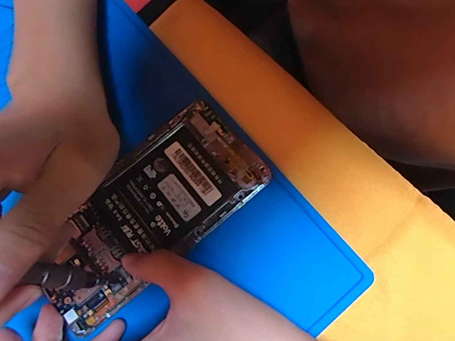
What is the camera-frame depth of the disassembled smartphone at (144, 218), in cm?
19.2
